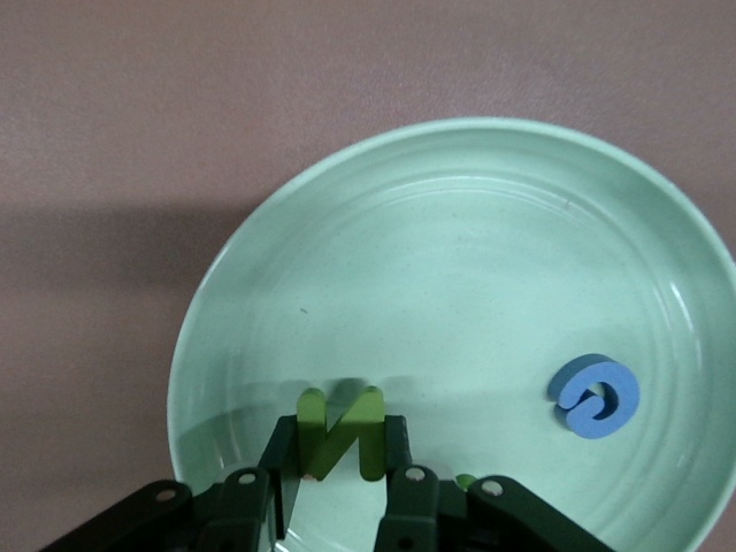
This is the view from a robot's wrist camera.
Query: Considering only the image's vertical axis, to reach the mint green plate located at <483, 254>, which way does the blue letter need to move?
Result: up
Query: Which way along the image's horizontal axis does the mint green plate located at <483, 254> need to go to meet the blue letter? Reply with left or right.
Result: right
Query: Is the blue letter less broad than 1.3 cm?
Result: nope
